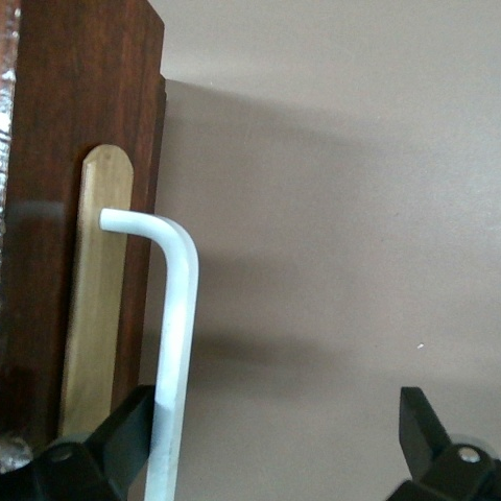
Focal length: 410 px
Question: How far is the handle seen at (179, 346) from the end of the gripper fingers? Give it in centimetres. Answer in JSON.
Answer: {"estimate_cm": 5.3}

